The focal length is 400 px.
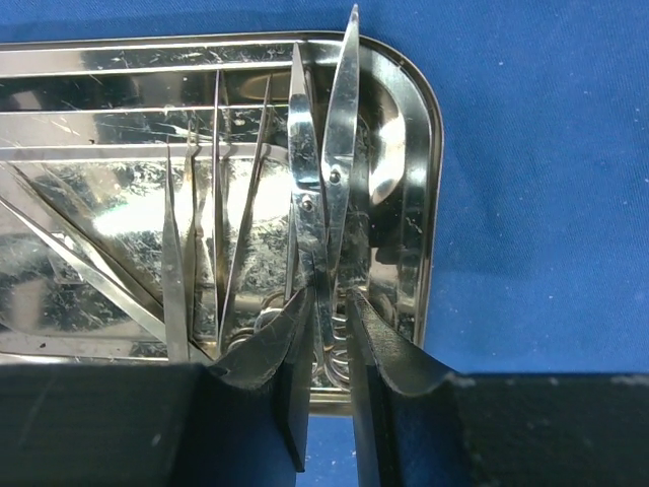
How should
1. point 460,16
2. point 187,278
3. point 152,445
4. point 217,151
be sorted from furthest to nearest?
point 187,278 > point 217,151 > point 460,16 > point 152,445

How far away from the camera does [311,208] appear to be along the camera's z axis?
0.14 meters

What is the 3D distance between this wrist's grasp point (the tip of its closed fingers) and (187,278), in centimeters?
6.2

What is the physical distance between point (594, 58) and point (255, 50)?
0.10 meters

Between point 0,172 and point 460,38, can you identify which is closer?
point 460,38

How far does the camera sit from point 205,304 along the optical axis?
0.17 meters

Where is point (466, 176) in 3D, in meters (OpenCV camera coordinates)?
(0.046, -0.025, 0.137)

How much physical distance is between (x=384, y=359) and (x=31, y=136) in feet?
0.49

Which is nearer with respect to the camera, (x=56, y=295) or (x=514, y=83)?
(x=514, y=83)

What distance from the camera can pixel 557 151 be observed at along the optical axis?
0.424 feet

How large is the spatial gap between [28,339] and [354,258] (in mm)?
169

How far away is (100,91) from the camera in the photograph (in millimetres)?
132

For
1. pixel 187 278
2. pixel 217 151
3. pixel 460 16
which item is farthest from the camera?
pixel 187 278

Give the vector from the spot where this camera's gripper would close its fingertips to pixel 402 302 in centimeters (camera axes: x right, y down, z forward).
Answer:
(3.0, 0.4, 1.3)

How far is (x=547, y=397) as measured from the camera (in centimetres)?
3.2

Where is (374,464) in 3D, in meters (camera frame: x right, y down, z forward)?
(0.007, 0.036, 0.067)

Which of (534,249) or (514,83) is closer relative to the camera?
(514,83)

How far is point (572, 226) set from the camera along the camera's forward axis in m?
0.14

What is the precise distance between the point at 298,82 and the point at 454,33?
0.05 meters

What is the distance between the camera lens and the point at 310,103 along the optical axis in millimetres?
127

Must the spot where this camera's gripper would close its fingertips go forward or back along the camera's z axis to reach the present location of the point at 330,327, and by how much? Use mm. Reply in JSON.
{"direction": "forward", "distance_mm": 23}

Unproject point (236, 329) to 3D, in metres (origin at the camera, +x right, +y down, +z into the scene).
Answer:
(-0.043, 0.036, 0.180)

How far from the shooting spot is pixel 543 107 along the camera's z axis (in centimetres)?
12.3

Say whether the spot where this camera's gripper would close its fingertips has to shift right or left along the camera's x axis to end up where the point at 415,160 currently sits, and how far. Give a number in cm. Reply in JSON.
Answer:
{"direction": "right", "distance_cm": 2.9}

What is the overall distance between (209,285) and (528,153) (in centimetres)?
13.1

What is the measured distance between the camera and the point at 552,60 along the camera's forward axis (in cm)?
11.6

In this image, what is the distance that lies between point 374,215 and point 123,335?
0.437 ft
